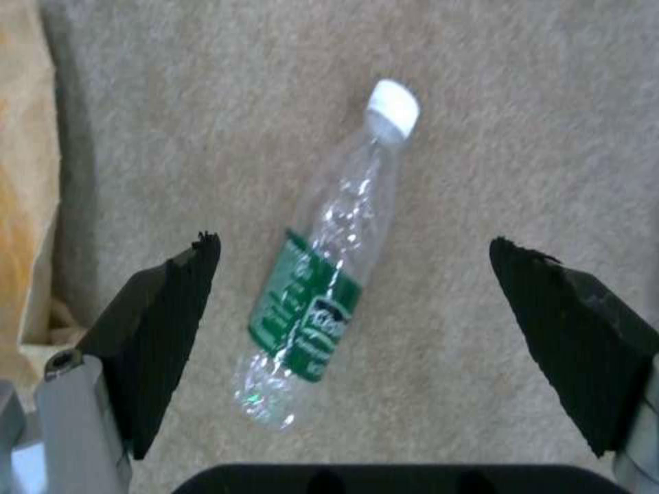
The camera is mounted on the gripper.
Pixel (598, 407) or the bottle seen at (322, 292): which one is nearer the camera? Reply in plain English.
Of the bottle seen at (322, 292) and pixel (598, 407), the one nearer the lens is pixel (598, 407).
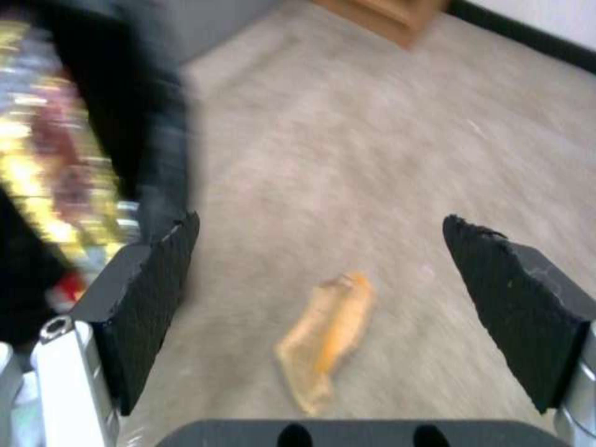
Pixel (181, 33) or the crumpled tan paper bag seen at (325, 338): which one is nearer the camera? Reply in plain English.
Of the crumpled tan paper bag seen at (325, 338) and pixel (181, 33), the one nearer the lens is the crumpled tan paper bag seen at (325, 338).
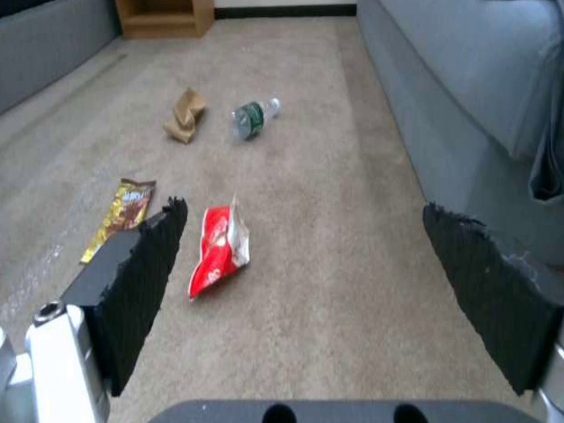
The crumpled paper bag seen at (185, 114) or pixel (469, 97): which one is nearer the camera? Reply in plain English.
Of pixel (469, 97) and the crumpled paper bag seen at (185, 114), the one nearer the lens is pixel (469, 97).
